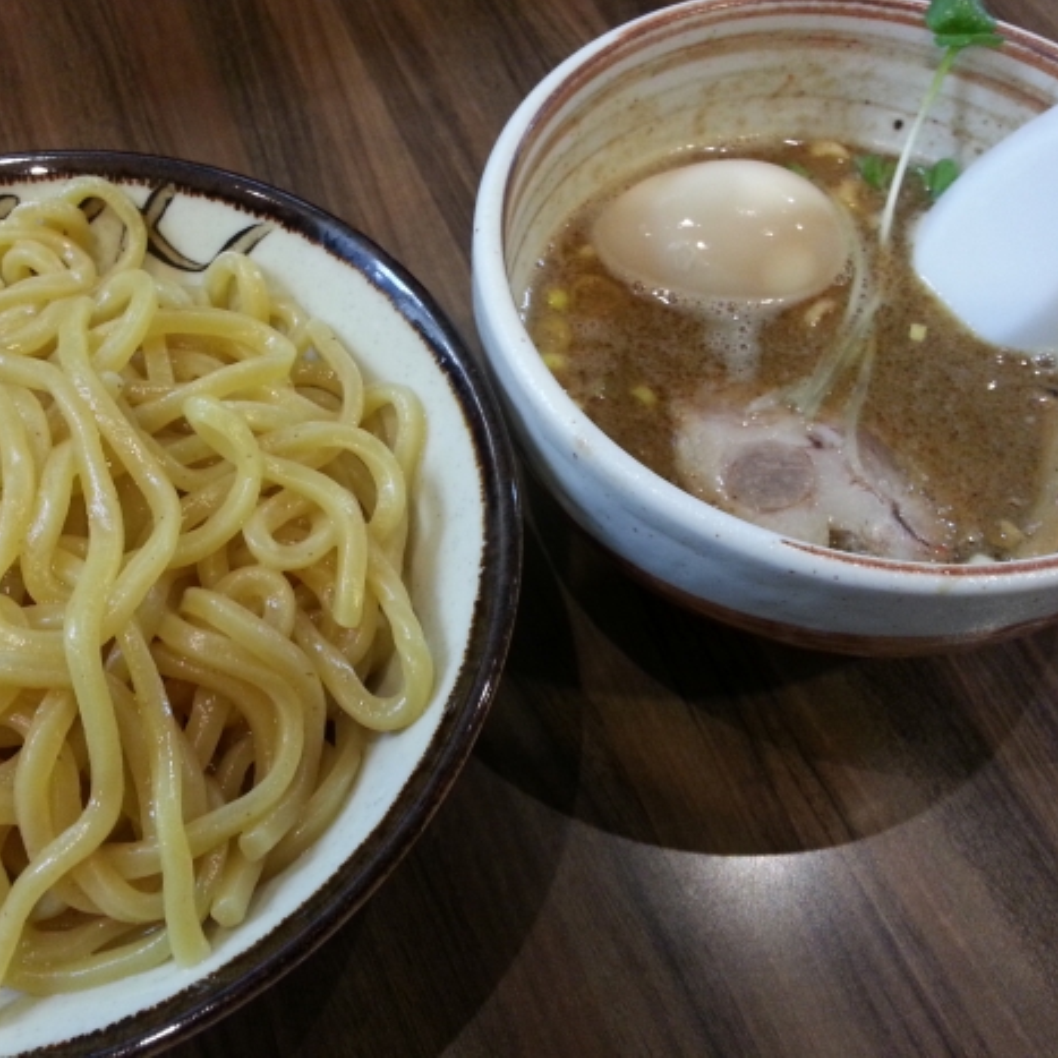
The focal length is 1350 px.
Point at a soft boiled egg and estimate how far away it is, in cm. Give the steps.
Position in the image: (723, 234)
Edge pixels: (594, 229), (846, 239)
Span in pixels = sqrt((846 - 594)^2 + (239 - 229)^2) = 252 px
Physical span ≈ 5.2 cm
Distance from the camera = focal length * physical span / span in pixels = 1350 * 5.2 / 252 = 27.9 cm
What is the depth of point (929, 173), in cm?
29.8
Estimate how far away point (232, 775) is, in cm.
24.7
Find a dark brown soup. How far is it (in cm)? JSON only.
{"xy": [905, 399], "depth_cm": 26.6}
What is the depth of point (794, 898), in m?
0.25
